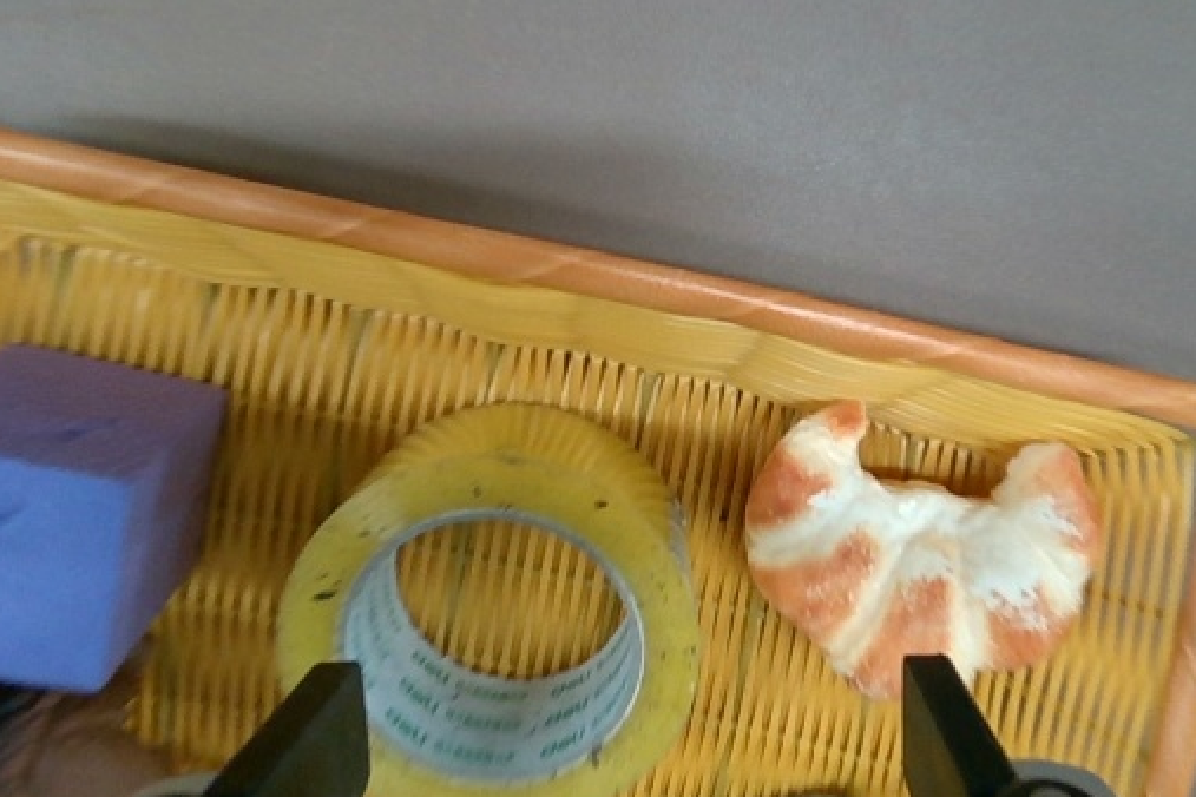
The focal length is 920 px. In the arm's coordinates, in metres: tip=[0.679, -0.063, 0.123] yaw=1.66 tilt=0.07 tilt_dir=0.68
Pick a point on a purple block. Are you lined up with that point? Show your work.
Purple block: at (57, 503)
Where the gripper would land: (640, 520)
Offset right in the image ≈ -0.134 m
Offset up in the image ≈ 0.015 m
Image right, in the arm's axes = (cos(yaw), sin(yaw)) = (cos(1.66), sin(1.66)) = (-0.089, 0.996)
Image up, in the arm's axes = (-sin(yaw), cos(yaw)) = (-0.996, -0.089)
Move = offset right × image right + offset up × image up = -0.134 × (-0.089, 0.996) + 0.015 × (-0.996, -0.089) = (-0.003, -0.135) m
New position = tip + move = (0.679, -0.063) + (-0.003, -0.135) = (0.676, -0.198) m
Distance to move = √((-0.003)² + (-0.135)²) = 0.135 m
Lined up (within 0.02 m)? 0.135 ≥ 0.02, so no
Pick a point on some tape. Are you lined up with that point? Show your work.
Tape: at (496, 614)
Where the gripper would land: (640, 520)
Offset right in the image ≈ -0.048 m
Offset up in the image ≈ -0.051 m
Image right, in the arm's axes = (cos(yaw), sin(yaw)) = (cos(1.66), sin(1.66)) = (-0.089, 0.996)
Image up, in the arm's axes = (-sin(yaw), cos(yaw)) = (-0.996, -0.089)
Move = offset right × image right + offset up × image up = -0.048 × (-0.089, 0.996) + (-0.051) × (-0.996, -0.089) = (0.055, -0.043) m
New position = tip + move = (0.679, -0.063) + (0.055, -0.043) = (0.734, -0.106) m
Distance to move = √(0.055² + (-0.043)²) = 0.070 m
Lined up (within 0.02 m)? 0.070 ≥ 0.02, so no
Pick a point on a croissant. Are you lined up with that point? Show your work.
Croissant: at (930, 560)
Where the gripper would land: (640, 520)
Offset right in the image ≈ 0.080 m
Offset up in the image ≈ -0.017 m
Image right, in the arm's axes = (cos(yaw), sin(yaw)) = (cos(1.66), sin(1.66)) = (-0.089, 0.996)
Image up, in the arm's axes = (-sin(yaw), cos(yaw)) = (-0.996, -0.089)
Move = offset right × image right + offset up × image up = 0.080 × (-0.089, 0.996) + (-0.017) × (-0.996, -0.089) = (0.010, 0.081) m
New position = tip + move = (0.679, -0.063) + (0.010, 0.081) = (0.689, 0.018) m
Distance to move = √(0.010² + 0.081²) = 0.082 m
Lined up (within 0.02 m)? 0.082 ≥ 0.02, so no
